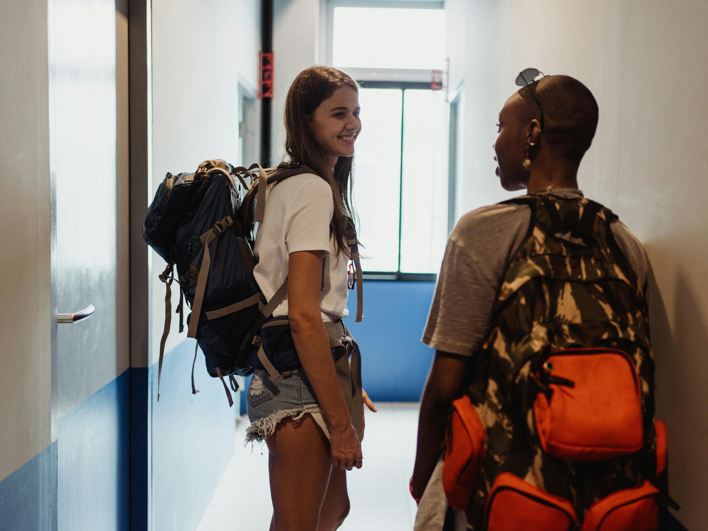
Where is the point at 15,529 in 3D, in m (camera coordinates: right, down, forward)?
(-0.62, 0.49, 1.06)

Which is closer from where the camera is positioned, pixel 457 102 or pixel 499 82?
pixel 499 82

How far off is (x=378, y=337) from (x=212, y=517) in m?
1.94

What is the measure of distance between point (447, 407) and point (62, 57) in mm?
1180

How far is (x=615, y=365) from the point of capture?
0.81m

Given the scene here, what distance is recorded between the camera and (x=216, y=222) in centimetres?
128

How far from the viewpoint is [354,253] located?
1.30 metres

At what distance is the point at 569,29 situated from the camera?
1.73m

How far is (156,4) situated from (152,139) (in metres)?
0.44

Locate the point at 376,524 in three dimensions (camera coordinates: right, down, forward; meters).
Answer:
(0.10, 1.14, 2.51)

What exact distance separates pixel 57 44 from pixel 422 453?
120 centimetres

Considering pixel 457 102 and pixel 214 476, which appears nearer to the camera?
pixel 214 476

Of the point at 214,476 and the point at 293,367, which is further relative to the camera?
the point at 214,476

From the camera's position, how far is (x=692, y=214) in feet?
3.32

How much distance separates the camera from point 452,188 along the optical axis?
14.3 ft

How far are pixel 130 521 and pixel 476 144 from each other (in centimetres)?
251

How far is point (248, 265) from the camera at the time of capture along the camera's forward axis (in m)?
1.27

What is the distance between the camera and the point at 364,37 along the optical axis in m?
4.32

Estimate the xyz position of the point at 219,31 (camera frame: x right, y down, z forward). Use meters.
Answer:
(-0.63, -1.10, 2.70)

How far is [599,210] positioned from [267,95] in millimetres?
3139

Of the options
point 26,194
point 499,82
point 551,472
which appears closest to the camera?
point 551,472

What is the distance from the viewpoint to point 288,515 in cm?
122

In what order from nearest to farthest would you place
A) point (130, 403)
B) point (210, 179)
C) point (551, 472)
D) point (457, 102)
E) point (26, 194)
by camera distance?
1. point (551, 472)
2. point (26, 194)
3. point (210, 179)
4. point (130, 403)
5. point (457, 102)
